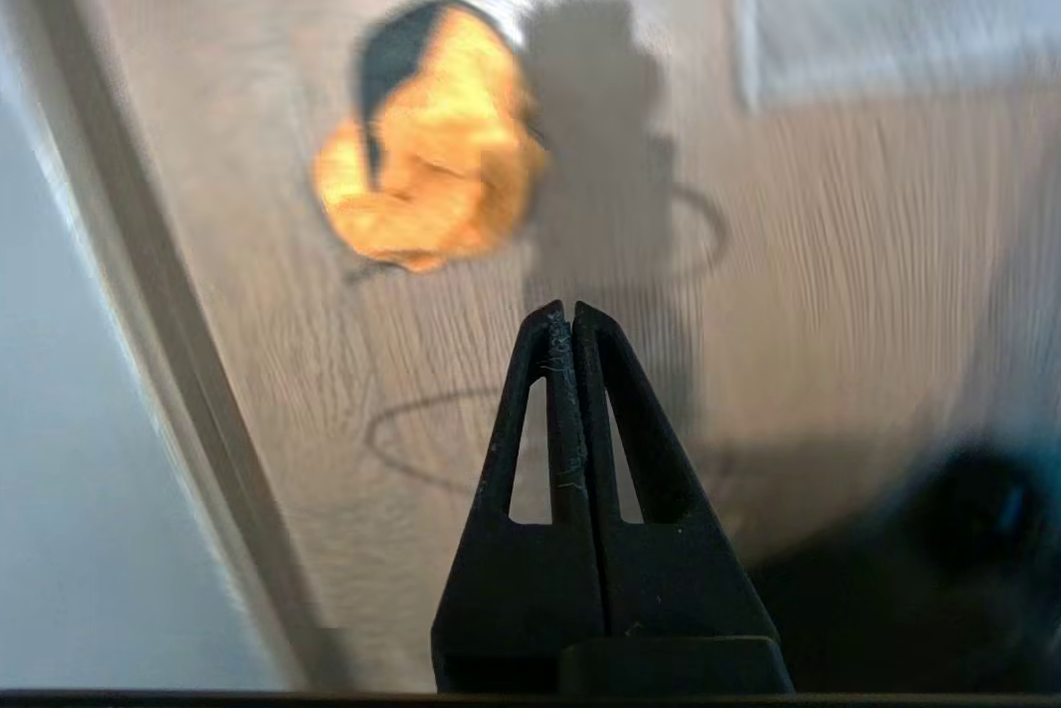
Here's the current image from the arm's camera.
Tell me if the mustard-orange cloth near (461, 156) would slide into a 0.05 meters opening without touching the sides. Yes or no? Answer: No
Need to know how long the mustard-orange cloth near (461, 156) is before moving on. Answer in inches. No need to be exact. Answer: Probably 6 inches.
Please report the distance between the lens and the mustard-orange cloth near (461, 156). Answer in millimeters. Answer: 382 millimeters, roughly.
